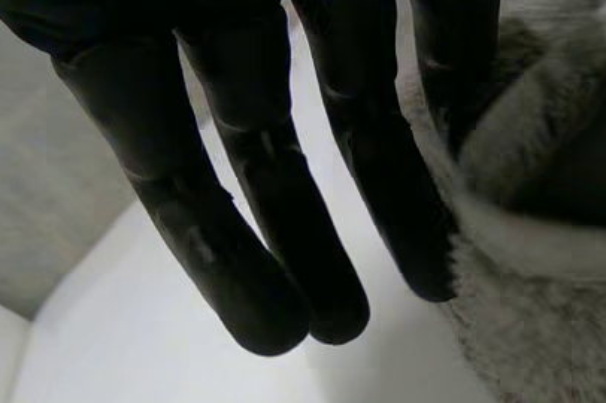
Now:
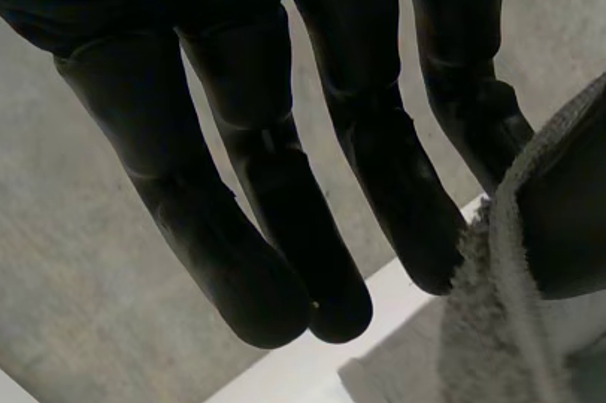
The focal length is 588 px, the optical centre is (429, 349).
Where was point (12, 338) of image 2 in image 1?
out of view
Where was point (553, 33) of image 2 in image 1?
out of view
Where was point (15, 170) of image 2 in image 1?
out of view
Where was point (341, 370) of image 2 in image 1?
hidden
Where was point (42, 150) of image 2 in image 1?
out of view
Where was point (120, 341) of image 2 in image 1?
out of view
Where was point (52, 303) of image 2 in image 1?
out of view
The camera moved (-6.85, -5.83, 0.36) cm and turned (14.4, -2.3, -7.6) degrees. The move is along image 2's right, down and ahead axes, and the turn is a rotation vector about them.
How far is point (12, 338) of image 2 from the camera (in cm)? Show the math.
Same point in image 1: out of view, so can't triangulate
Depth ≈ 56.4 cm
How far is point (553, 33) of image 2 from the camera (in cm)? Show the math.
Same point in image 1: out of view, so can't triangulate
Depth ≈ 65.1 cm
